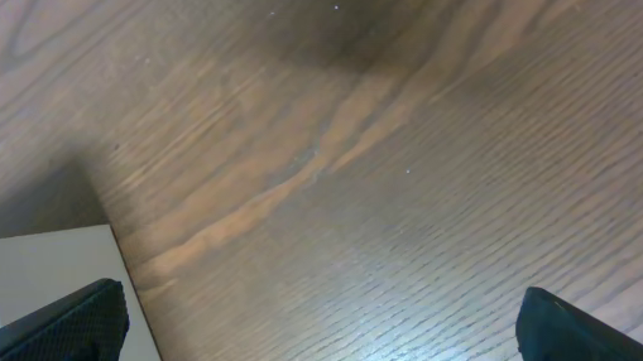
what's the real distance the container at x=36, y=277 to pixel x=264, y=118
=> They're about 17.0 centimetres apart.
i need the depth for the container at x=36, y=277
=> Its depth is about 24.1 centimetres.
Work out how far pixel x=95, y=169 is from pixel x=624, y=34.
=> Around 36.8 centimetres, point to point.
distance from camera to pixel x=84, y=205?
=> Pixel x=84, y=205 sits about 32.2 centimetres away.
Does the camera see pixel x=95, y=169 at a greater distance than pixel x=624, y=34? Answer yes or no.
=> Yes.
